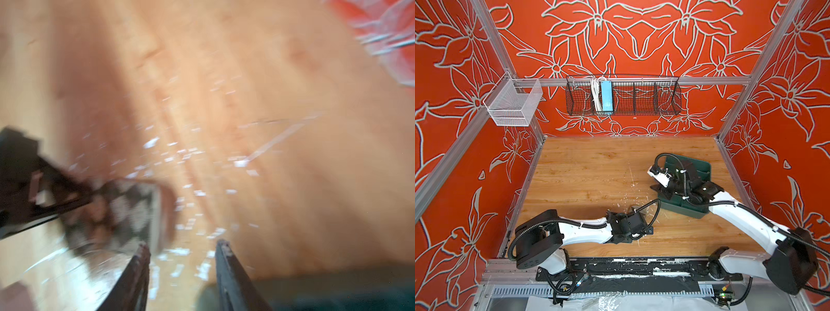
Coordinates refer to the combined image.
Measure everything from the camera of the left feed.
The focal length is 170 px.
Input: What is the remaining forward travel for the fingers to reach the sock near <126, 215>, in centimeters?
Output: 10.4 centimeters or so.
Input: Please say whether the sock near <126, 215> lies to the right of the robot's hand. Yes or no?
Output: No.
